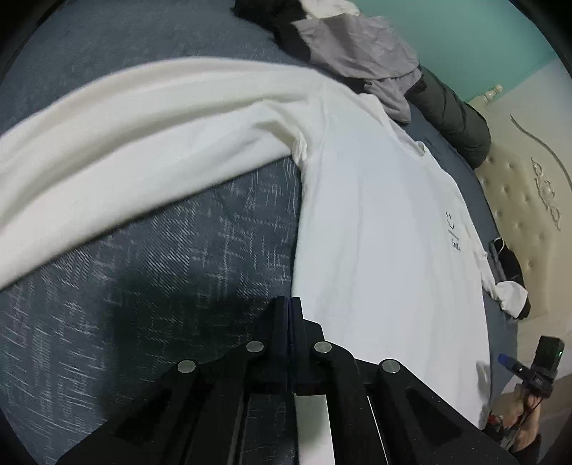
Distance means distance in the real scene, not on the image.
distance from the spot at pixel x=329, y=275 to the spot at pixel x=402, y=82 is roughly 65.5 centimetres
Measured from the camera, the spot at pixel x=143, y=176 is 9.1 centimetres away.
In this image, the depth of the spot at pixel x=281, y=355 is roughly 7.2 centimetres.
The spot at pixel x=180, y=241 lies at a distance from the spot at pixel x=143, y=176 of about 4.0 centimetres.
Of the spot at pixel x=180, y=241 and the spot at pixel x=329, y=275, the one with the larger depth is the spot at pixel x=329, y=275.
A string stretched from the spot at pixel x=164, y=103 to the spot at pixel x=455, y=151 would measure 114.2 centimetres.
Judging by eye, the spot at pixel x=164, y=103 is 10.6 centimetres from the camera.
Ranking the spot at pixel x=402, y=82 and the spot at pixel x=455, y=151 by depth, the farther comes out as the spot at pixel x=455, y=151.
